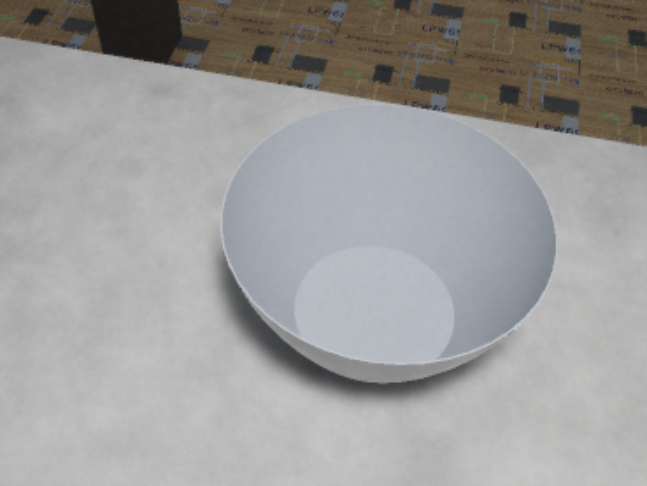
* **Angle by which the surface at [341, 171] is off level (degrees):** 66
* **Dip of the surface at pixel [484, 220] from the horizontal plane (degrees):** 66
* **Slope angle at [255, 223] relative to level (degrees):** 67
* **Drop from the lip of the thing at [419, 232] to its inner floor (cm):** 9.7
